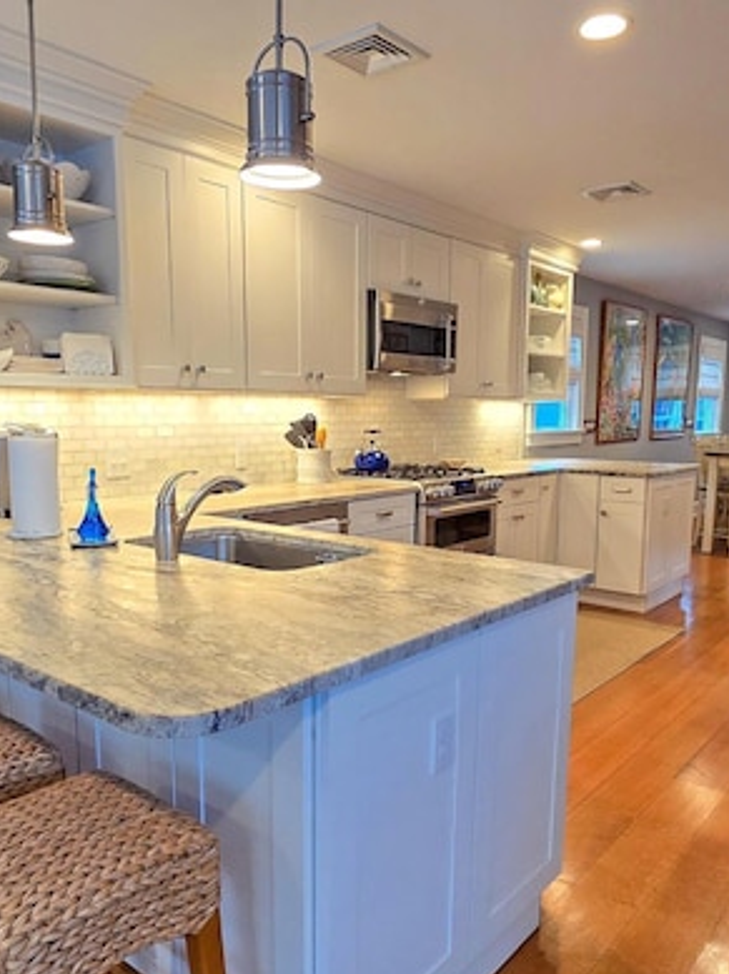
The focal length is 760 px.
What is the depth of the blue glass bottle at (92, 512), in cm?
208.8
